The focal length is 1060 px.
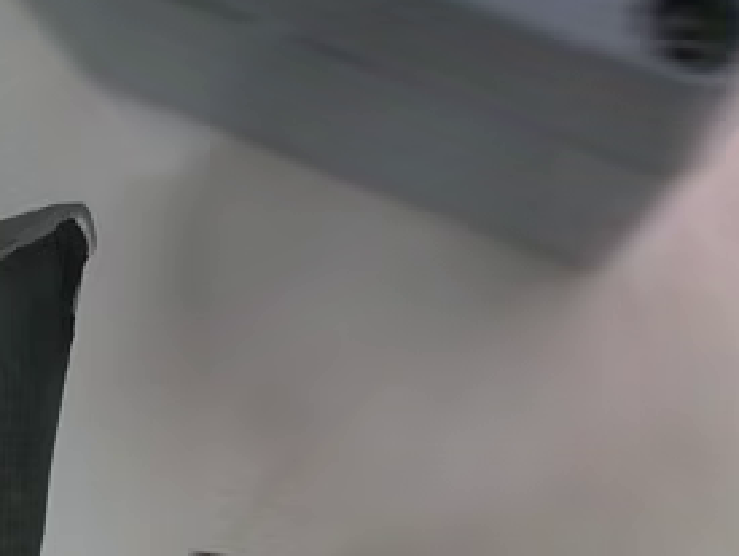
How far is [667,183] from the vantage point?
0.092 metres

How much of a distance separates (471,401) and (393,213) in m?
0.024

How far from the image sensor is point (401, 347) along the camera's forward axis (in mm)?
124

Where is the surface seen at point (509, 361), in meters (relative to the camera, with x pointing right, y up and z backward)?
(0.016, -0.009, -0.121)

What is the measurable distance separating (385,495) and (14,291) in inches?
2.08

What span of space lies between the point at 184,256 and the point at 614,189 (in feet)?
0.180

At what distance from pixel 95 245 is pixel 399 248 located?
0.118ft

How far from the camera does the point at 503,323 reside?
0.403 feet

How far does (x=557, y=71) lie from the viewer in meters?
0.078

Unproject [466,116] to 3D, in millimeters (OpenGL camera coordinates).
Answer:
(9, 14, -93)

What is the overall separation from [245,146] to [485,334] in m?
0.037

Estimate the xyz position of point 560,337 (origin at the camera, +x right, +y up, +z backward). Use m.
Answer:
(0.022, -0.006, -0.121)

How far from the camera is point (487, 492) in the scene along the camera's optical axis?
0.118 metres

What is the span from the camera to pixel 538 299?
122 millimetres

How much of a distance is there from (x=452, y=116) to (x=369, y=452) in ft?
0.144

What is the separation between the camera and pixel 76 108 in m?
0.131

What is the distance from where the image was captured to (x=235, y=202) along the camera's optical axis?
12.8 cm

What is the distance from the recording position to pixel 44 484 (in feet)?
0.289
